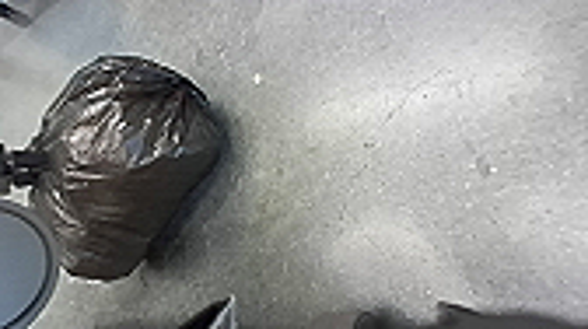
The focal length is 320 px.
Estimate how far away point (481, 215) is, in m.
0.330
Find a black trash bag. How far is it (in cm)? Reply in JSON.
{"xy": [127, 138], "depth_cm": 41.6}
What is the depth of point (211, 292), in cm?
50.0
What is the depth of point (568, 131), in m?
0.306
